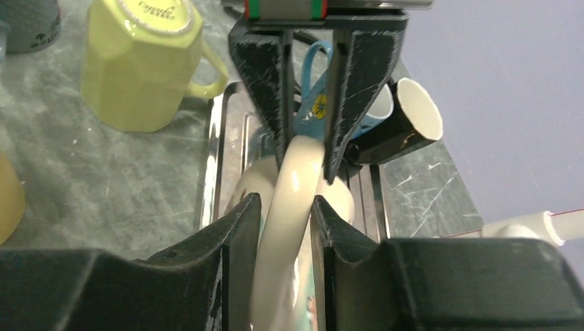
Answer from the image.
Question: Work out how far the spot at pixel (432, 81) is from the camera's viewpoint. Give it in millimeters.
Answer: 595 mm

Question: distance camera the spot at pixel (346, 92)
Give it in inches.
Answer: 5.0 in

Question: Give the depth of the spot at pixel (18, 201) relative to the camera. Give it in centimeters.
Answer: 19.7 cm

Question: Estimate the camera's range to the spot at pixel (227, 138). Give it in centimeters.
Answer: 31.8 cm

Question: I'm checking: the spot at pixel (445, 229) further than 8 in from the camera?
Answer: yep

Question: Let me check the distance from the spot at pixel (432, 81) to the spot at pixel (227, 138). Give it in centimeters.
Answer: 46.3 cm

